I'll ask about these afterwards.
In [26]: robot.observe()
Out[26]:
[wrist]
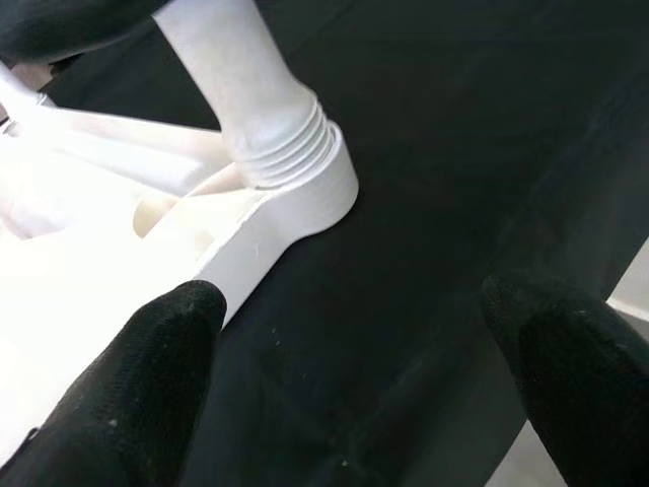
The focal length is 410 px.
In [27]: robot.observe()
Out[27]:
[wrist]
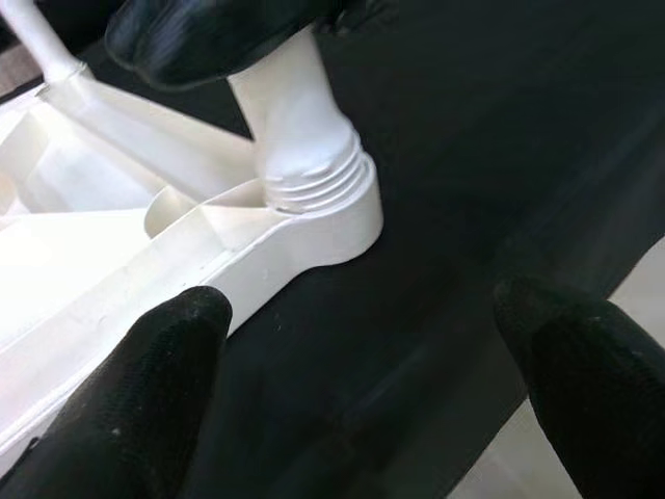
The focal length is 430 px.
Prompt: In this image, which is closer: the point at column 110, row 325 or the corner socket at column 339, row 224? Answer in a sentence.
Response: That would be the point at column 110, row 325.

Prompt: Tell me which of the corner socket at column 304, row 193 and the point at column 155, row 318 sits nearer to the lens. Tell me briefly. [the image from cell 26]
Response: the point at column 155, row 318

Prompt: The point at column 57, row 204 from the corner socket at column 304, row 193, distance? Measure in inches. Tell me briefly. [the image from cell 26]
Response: Somewhere around 7 inches.

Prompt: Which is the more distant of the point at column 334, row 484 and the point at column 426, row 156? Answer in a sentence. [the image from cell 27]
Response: The point at column 426, row 156 is more distant.

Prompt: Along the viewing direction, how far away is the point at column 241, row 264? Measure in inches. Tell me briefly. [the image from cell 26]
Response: 8 inches, roughly.

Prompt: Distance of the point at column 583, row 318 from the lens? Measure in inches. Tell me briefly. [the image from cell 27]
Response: Depth: 3 inches.

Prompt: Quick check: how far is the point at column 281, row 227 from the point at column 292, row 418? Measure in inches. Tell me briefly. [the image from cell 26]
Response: 4 inches or so.

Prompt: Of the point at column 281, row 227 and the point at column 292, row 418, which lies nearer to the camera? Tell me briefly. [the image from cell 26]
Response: The point at column 292, row 418, I think.

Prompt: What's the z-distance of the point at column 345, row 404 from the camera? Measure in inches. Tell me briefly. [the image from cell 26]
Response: 7 inches from the camera.

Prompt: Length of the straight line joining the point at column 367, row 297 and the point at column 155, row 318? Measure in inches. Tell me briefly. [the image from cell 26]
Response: About 6 inches.

